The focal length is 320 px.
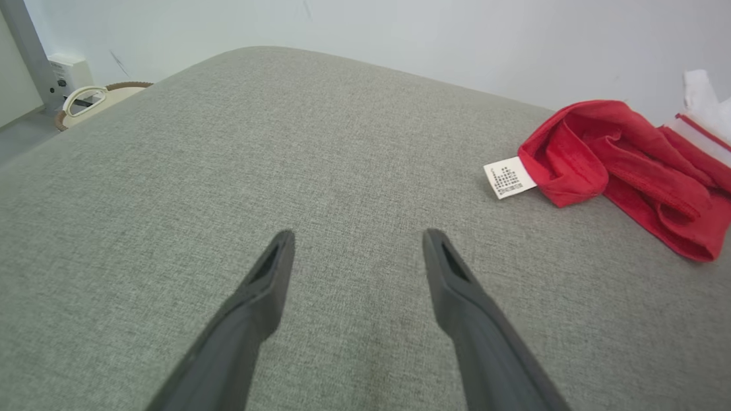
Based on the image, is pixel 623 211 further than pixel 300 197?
Yes

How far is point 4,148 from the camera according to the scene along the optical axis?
0.590 metres

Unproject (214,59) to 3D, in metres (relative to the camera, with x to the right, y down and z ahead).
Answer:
(-0.181, -0.175, 0.386)

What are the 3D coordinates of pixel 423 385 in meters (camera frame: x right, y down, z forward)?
(0.026, 0.080, 0.136)

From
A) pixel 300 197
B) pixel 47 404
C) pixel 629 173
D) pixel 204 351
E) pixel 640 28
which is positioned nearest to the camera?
pixel 204 351

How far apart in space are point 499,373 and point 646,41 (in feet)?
2.190

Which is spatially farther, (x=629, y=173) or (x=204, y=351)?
(x=629, y=173)

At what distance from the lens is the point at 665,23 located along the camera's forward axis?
48.4 centimetres

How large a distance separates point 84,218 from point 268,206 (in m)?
0.103

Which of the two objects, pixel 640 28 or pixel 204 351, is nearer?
pixel 204 351

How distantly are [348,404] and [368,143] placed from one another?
18.0 centimetres

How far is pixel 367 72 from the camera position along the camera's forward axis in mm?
382

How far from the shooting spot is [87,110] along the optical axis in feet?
1.947

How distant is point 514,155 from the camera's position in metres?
0.270

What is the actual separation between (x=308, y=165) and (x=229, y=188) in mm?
54

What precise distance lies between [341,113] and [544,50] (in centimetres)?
44.1

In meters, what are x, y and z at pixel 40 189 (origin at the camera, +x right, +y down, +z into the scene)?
(-0.200, -0.011, 0.182)

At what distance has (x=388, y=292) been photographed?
16.2 cm

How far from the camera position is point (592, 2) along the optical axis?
492 mm

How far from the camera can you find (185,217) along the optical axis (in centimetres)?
17.7

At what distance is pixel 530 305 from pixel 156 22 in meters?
0.798

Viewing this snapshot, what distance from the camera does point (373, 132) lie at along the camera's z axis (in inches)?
10.39

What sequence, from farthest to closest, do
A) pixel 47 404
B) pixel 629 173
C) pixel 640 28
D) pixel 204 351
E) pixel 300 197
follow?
pixel 640 28 > pixel 629 173 > pixel 300 197 > pixel 47 404 > pixel 204 351
